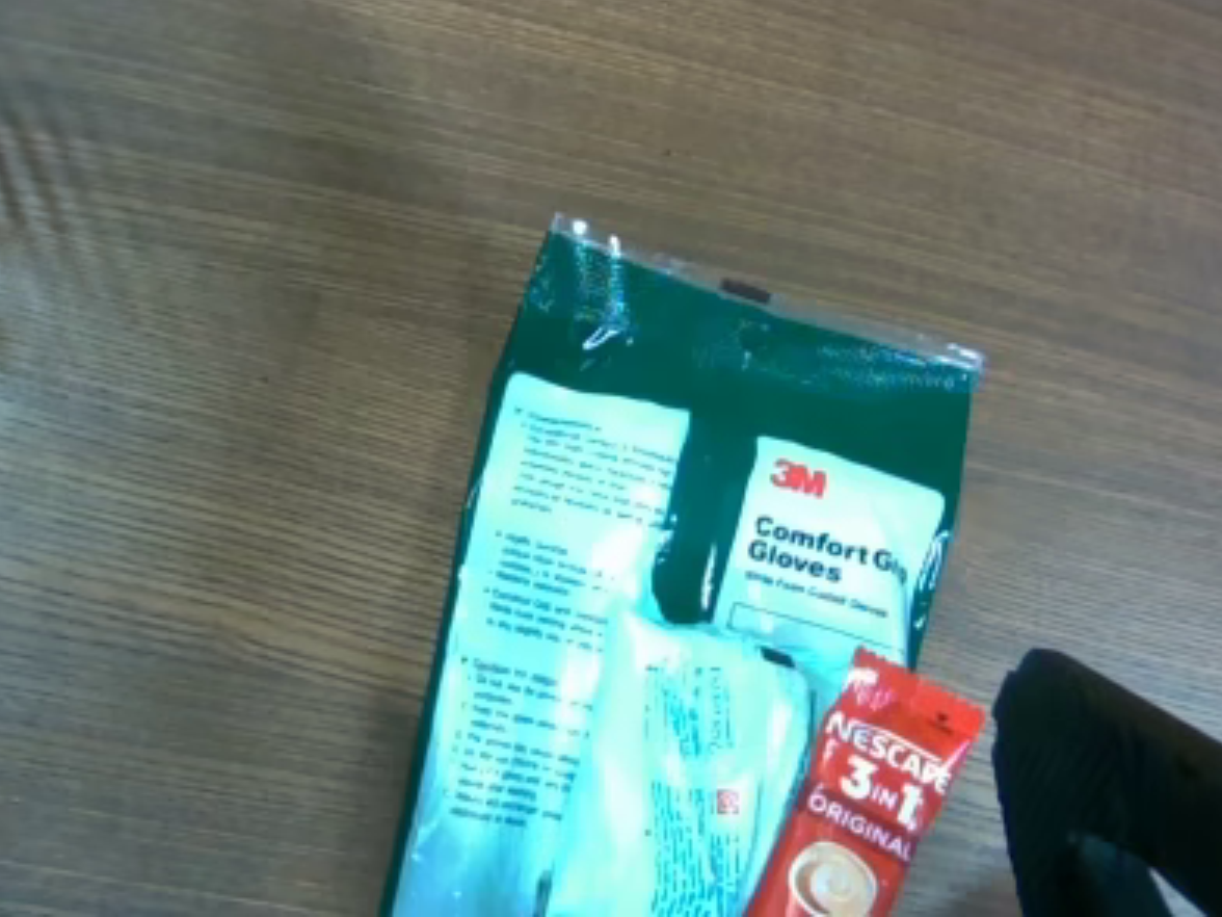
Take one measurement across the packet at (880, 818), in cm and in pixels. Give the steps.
Real span ≈ 2.7 cm
Opposite edges: (808, 783), (920, 838)
Span in the image = √((920 − 808)² + (838 − 783)²) = 125 px
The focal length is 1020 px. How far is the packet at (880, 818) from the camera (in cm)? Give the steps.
Depth = focal length × real span ÷ span in the image = 1020 × 2.7 ÷ 125 = 22.0 cm
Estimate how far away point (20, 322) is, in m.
0.279
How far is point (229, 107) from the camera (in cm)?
30.2
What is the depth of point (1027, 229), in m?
0.331
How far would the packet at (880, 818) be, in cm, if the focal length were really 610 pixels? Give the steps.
Depth = focal length × real span ÷ span in the image = 610 × 2.7 ÷ 125 = 13.2 cm
